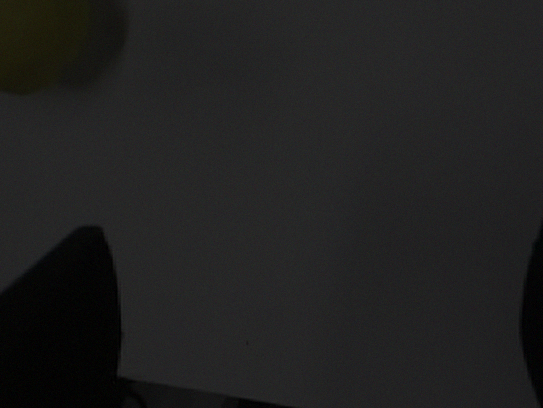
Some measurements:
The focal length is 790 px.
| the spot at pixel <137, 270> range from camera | 291mm |
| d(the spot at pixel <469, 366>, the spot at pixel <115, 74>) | 163mm |
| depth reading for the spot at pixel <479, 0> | 258mm |
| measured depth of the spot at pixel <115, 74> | 274mm |
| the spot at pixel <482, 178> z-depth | 273mm |
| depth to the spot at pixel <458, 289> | 284mm |
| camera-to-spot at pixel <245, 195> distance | 282mm |
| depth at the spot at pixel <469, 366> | 290mm |
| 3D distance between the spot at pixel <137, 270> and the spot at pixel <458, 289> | 115mm |
